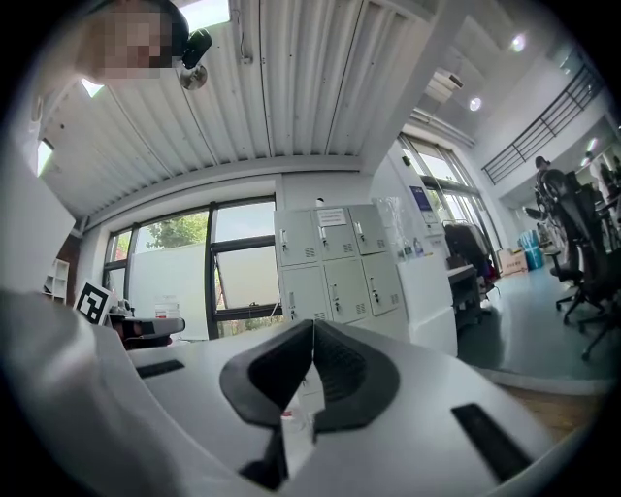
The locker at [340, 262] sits 1.0 meters from the camera.
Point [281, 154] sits 1.7 meters from the camera.
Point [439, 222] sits 1.8 meters from the camera.
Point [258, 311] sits 1.5 meters from the camera.
